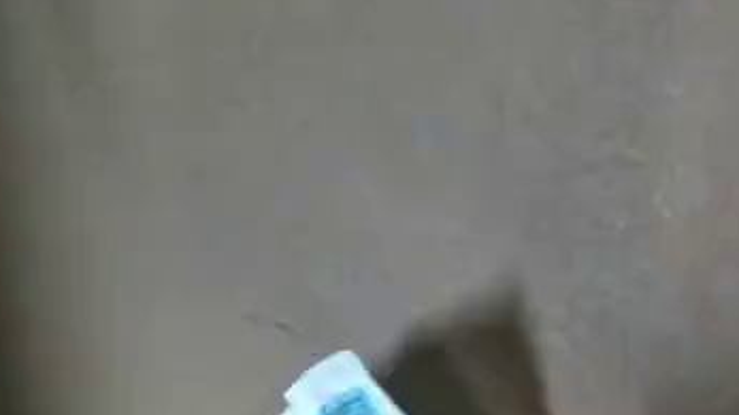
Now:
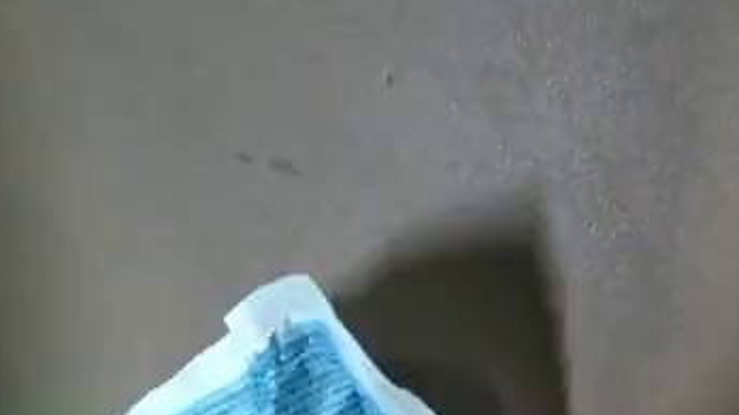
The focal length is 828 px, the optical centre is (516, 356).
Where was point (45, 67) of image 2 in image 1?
[111, 246]
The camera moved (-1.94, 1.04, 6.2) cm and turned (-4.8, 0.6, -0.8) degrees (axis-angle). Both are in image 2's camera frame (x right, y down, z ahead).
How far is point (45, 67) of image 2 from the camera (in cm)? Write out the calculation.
Same point in image 1: (111, 246)
Lens distortion: small
With the camera's turn undone = (111, 246) rotated by (4.8, -0.6, 0.8) degrees = (96, 168)
Parallax in y = 168 - 67 = 101 px
Pixels from centre = 168 - 356 = -188 px
Depth = (focal length * move down - pixels from centre * move ahead) / parallax = (828 * 1.04 - (-188) * 6.2) / 101 = (861.12 - (-1165.6)) / 101 = 2026.72 / 101 = 20.1 cm
